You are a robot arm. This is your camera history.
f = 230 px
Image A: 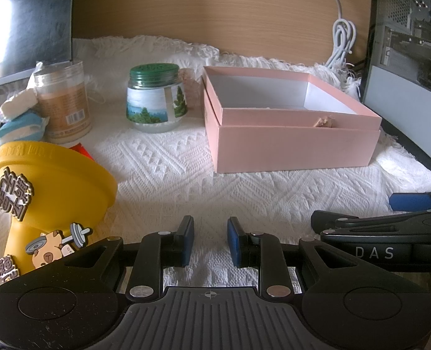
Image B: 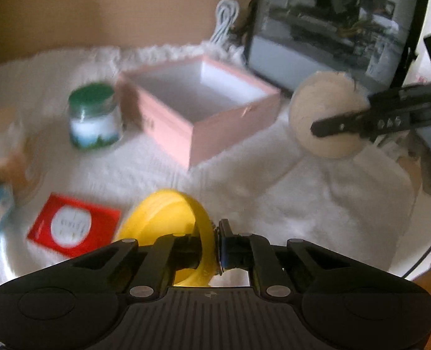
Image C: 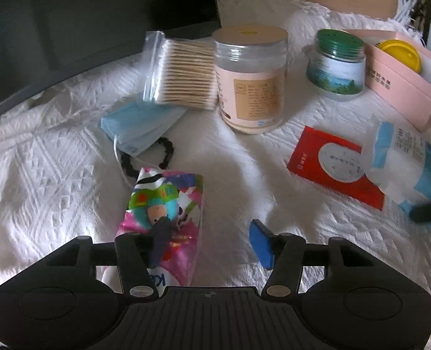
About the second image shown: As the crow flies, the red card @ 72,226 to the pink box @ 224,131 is 220 mm.
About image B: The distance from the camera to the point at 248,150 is 344 mm.
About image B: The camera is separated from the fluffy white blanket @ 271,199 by 281 mm.
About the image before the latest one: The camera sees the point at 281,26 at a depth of 402 mm.
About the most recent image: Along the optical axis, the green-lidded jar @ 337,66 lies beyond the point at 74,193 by 61 mm.
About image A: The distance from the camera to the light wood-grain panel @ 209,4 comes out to 363 mm.
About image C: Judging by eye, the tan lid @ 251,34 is 182 mm from the camera.
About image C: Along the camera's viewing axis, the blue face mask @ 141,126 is 222 mm out.
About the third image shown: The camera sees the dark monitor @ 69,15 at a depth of 183 mm.
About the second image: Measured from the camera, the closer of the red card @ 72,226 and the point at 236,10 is the red card @ 72,226.
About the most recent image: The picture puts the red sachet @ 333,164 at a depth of 194 mm.
